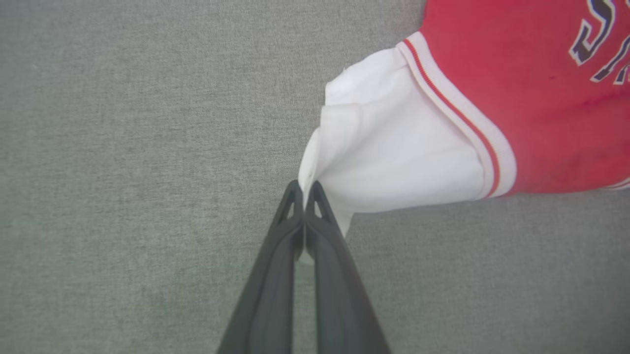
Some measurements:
If you measured straight from the point at (246,269) to the point at (141,178) with a ruler, what would you get?
8.3 cm

How far off is the point at (141,178) from whoever took this picture?
14.1 cm

I'd like the distance from the camera to the point at (534,320).
13.8 cm

Let me check the distance from the point at (534,320) to the point at (555,304).
1.8 cm

Camera-to-point at (555,304) range?
14.0 cm

